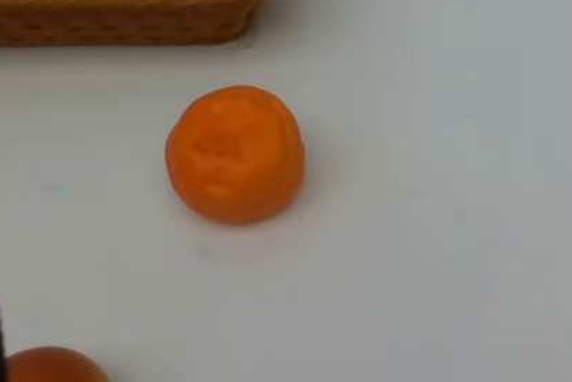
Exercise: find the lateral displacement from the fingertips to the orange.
Taken left-right from the claw, the orange is located 3.4 centimetres left.
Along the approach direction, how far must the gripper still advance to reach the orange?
Looking down the gripper's axis, the fingertips are behind the orange by 28.1 centimetres.
